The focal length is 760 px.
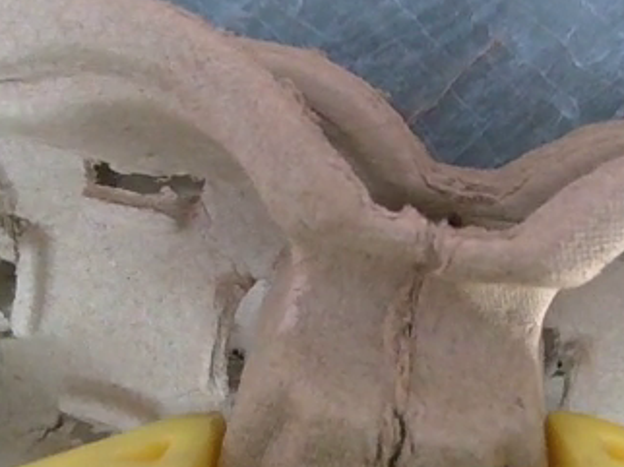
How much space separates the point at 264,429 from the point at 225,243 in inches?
1.51

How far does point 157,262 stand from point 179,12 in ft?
0.166

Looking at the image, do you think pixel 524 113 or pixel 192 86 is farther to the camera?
pixel 524 113

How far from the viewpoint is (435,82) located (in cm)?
18.3

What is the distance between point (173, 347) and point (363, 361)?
54 millimetres

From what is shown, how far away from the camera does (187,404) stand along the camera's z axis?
128 millimetres

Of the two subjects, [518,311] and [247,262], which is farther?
[247,262]

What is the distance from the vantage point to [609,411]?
110 mm

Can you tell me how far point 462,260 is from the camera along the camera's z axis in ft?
0.256

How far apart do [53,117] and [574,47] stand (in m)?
0.131

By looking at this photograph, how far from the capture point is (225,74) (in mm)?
77

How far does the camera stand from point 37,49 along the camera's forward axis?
0.266ft

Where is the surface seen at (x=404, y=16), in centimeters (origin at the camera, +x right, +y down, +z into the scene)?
(2.3, -5.3, 18.1)

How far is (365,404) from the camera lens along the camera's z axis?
79 millimetres

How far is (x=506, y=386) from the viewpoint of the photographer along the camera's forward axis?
80 millimetres

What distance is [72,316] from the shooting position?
0.422 feet

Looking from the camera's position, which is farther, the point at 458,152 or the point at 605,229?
the point at 458,152

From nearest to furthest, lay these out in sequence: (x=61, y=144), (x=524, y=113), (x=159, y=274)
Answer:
(x=61, y=144) → (x=159, y=274) → (x=524, y=113)

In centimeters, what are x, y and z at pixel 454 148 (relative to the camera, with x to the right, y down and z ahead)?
(3.6, -2.1, 18.7)

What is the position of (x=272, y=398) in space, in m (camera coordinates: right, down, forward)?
(-0.004, 0.017, 0.082)

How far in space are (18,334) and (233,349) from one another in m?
0.036

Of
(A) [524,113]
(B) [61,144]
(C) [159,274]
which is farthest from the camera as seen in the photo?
(A) [524,113]
